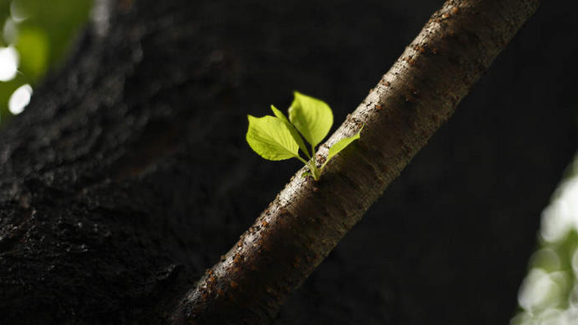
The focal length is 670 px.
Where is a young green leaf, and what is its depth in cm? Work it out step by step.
Position in the image: (271, 138)
Endpoints: (248, 122), (300, 158)
Size in pixels = sqrt((300 - 248)^2 + (158 - 122)^2) = 63 px
Physical size ≈ 3.5 cm
Depth = focal length * physical size / size in pixels = 670 * 3.5 / 63 = 37.2 cm
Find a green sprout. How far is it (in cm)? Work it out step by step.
Position in the image: (294, 133)
Endpoints: (246, 135), (362, 128)
Size in pixels = sqrt((362 - 246)^2 + (135 - 128)^2) = 116 px
Physical size ≈ 6.3 cm
Depth = focal length * physical size / size in pixels = 670 * 6.3 / 116 = 36.4 cm
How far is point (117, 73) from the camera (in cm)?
62.6
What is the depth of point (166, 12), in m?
0.70
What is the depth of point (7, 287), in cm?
39.6
